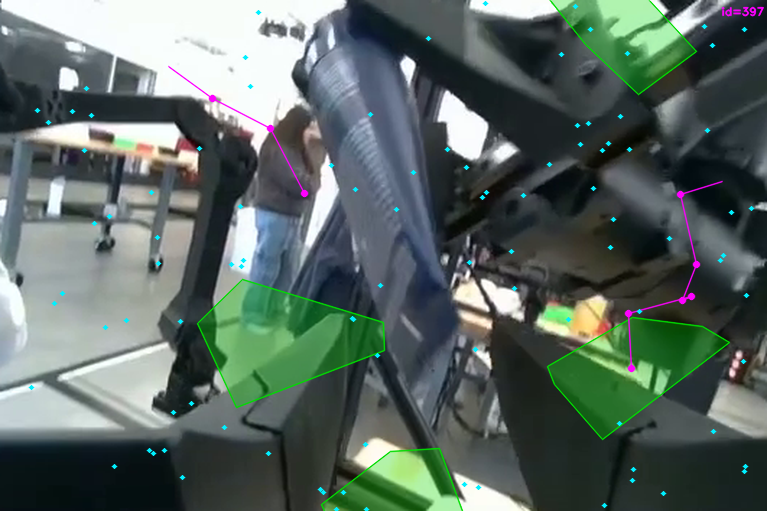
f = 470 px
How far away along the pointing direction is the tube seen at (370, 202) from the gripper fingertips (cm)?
2.6 cm

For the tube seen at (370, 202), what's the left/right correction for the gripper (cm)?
left 1.3 cm

